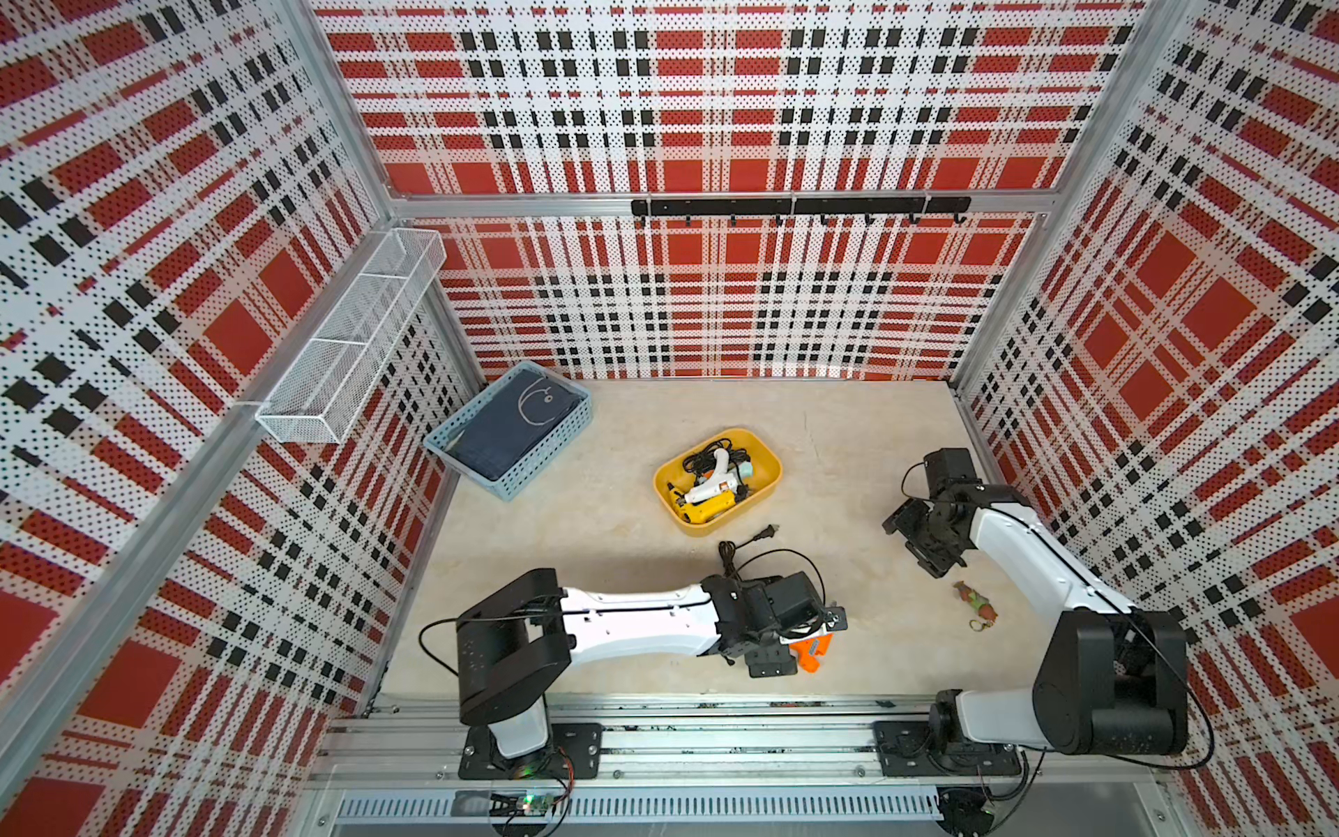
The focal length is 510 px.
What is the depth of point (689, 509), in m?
0.976
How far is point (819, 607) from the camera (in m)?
0.615
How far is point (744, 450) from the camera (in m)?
1.050
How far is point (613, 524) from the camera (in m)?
1.003
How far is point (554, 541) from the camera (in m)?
0.981
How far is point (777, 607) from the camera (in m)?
0.610
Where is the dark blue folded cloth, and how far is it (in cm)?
(531, 403), 109.3 cm
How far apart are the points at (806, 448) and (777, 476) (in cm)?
16.7
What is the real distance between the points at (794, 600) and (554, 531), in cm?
55.0
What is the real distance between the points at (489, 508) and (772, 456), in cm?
58.4
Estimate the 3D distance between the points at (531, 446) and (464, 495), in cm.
18.6
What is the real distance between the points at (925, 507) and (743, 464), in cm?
35.6
